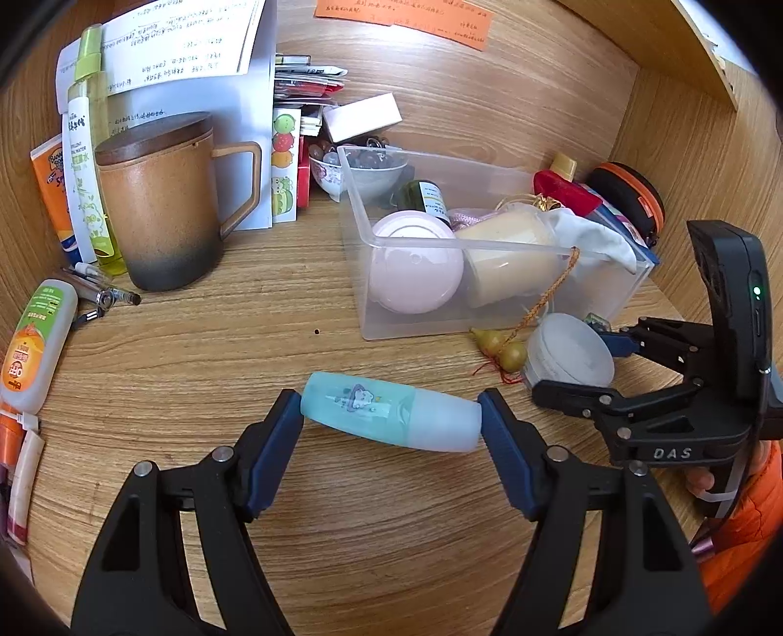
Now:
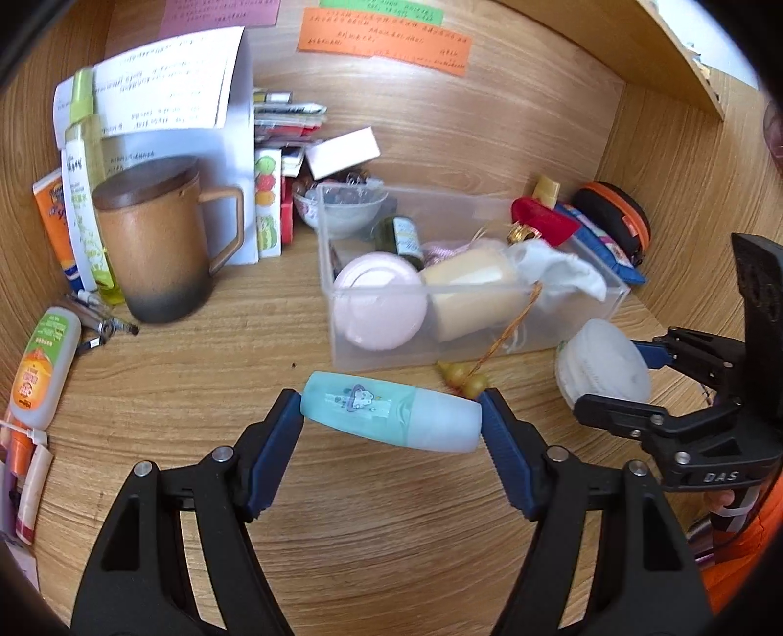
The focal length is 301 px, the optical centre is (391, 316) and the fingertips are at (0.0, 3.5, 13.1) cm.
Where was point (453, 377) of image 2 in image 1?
[489, 345]
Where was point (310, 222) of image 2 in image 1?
[327, 187]
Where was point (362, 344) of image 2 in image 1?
[395, 306]
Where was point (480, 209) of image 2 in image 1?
[503, 179]
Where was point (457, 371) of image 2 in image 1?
[493, 339]
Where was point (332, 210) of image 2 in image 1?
[352, 173]
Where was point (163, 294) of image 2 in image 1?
[169, 256]
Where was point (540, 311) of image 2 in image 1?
[571, 280]
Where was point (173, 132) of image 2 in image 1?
[188, 83]
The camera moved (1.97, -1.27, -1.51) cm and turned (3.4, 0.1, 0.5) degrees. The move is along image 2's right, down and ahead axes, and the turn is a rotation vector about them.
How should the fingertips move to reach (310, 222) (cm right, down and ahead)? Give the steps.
In image 1: (327, 187)
Lens distortion: small
Without the rotation = (327, 187) rotated by (-3.4, -0.1, -0.5) degrees = (327, 208)
Shift in x = 327 − 310 = 17 px
Pixels from centre = 327 − 391 = -64 px
Depth = (focal length × move right − pixels from centre × move ahead) ÷ shift = (301 × 1.97 − (-64) × (-1.51)) ÷ 17 = (592.97 − 96.64) ÷ 17 = 496.33 ÷ 17 = 29.2 cm
Right of the camera ≈ -8.3 cm
Down from the camera ≈ -9.6 cm
Offset = (right, down, depth) − fingertips = (-8.3, -9.6, 29.2) − (0.0, 3.5, 13.1) = (-8.3, -13.1, 16.1) cm
If I closed now, would that point be between the fingertips? no
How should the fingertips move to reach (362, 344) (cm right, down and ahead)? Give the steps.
In image 1: (395, 306)
Lens distortion: small
Without the rotation = (395, 306) rotated by (-3.4, -0.1, -0.5) degrees = (394, 324)
Shift in x = 394 − 362 = 32 px
Pixels from centre = 394 − 391 = 3 px
Depth = (focal length × move right − pixels from centre × move ahead) ÷ shift = (301 × 1.97 − 3 × (-1.51)) ÷ 32 = (592.97 − (-4.53)) ÷ 32 = 597.5 ÷ 32 = 18.7 cm
Right of the camera = (x − centre x) × depth ÷ focal length = (362 − 391) × 18.7 ÷ 301 = -1.8 cm
Down from the camera = (y − centre y) × depth ÷ focal length = (344 − 316) × 18.7 ÷ 301 = 1.7 cm
Offset = (right, down, depth) − fingertips = (-1.8, 1.7, 18.7) − (0.0, 3.5, 13.1) = (-1.8, -1.8, 5.6) cm
If I closed now, would that point be between the fingertips? no
